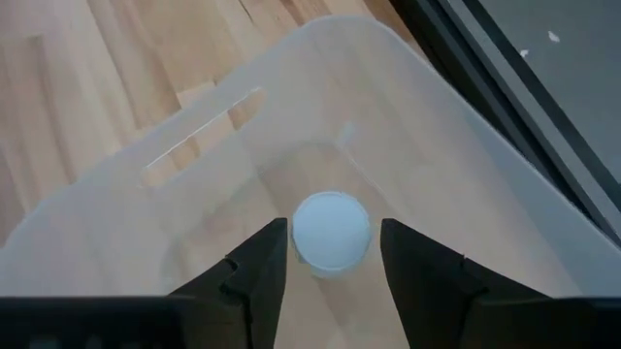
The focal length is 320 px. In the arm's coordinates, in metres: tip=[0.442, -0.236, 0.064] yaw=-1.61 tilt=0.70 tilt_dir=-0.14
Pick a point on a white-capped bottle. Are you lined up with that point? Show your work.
White-capped bottle: pixel (331, 230)
Where the gripper would land if lowered vertically: (340, 230)
Gap right in the image ≈ -0.004 m
Gap up in the image ≈ 0.000 m
Image right, in the arm's axes = (cos(yaw), sin(yaw)) = (cos(-1.61), sin(-1.61)) = (-0.039, -0.999)
Image up, in the arm's axes = (-sin(yaw), cos(yaw)) = (0.999, -0.039)
Move = gap right × image right + gap up × image up = -0.004 × (-0.039, -0.999) + 0.000 × (0.999, -0.039) = (0.000, 0.004) m
Goal = tip + move = (0.442, -0.236) + (0.000, 0.004) = (0.442, -0.232) m
Distance to move = √(0.000² + 0.004²) = 0.004 m
Lined up (within 0.02 m)? 0.004 < 0.02, so yes
